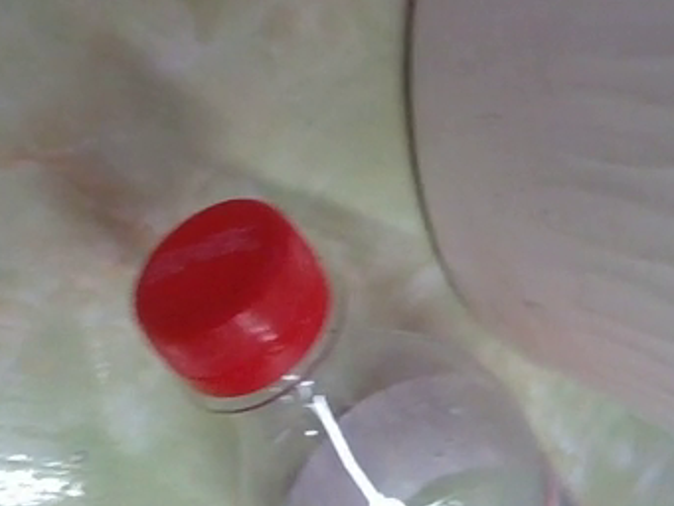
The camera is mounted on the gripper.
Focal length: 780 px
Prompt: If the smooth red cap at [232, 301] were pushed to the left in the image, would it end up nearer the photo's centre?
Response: no

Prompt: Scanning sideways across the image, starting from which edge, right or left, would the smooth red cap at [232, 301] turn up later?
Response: right

